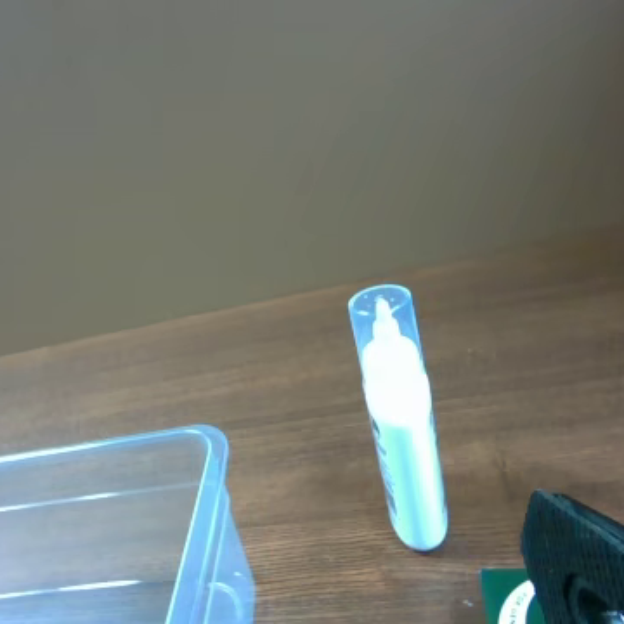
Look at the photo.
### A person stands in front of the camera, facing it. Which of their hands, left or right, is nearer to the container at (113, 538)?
right

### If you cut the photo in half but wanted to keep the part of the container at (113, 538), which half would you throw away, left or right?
right

